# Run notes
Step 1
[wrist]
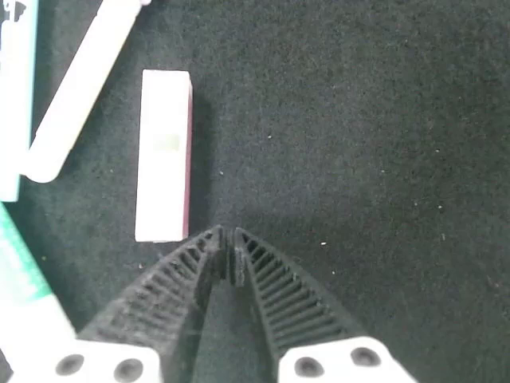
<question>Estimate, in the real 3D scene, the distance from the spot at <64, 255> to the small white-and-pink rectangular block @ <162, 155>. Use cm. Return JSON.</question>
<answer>{"result_cm": 6.1}</answer>
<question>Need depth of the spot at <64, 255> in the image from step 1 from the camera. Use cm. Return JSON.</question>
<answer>{"result_cm": 14.9}</answer>
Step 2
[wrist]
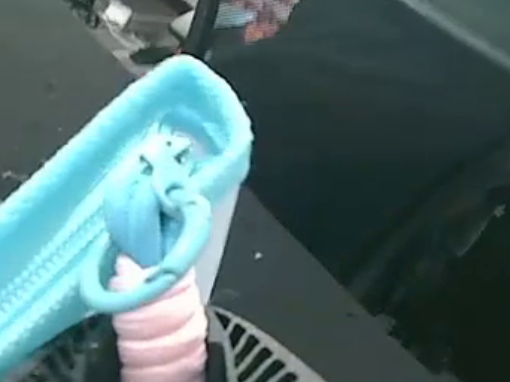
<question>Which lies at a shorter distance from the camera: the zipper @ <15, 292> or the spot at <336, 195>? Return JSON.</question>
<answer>{"result": "zipper @ <15, 292>"}</answer>
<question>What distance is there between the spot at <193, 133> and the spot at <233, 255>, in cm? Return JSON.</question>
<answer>{"result_cm": 35.5}</answer>
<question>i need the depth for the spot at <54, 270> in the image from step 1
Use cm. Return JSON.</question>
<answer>{"result_cm": 14.8}</answer>
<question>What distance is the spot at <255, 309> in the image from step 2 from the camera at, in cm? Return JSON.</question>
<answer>{"result_cm": 45.5}</answer>
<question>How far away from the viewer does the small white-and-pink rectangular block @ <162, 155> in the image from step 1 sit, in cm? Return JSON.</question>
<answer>{"result_cm": 13.3}</answer>
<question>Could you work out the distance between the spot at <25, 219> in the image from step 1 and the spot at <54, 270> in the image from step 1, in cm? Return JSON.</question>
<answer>{"result_cm": 2.4}</answer>
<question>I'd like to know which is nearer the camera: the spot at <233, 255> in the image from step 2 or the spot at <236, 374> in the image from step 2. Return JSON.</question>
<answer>{"result": "spot at <236, 374> in the image from step 2"}</answer>
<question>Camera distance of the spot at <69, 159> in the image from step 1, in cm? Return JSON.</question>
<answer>{"result_cm": 15.1}</answer>
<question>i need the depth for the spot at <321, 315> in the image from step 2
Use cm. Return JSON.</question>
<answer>{"result_cm": 48.2}</answer>
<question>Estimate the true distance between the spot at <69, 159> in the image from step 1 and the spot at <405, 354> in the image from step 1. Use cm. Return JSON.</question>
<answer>{"result_cm": 16.4}</answer>
